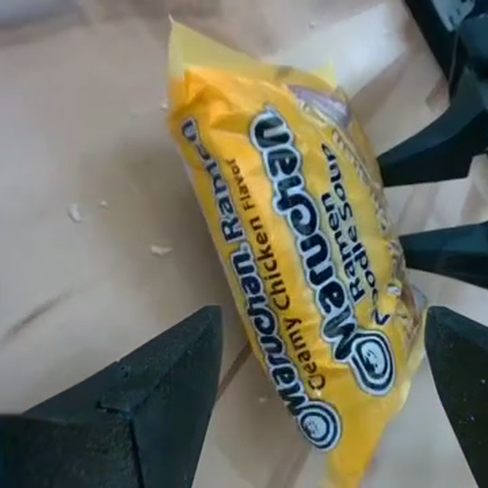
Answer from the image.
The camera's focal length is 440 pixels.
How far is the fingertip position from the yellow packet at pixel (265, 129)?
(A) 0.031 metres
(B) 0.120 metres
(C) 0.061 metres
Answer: (C)
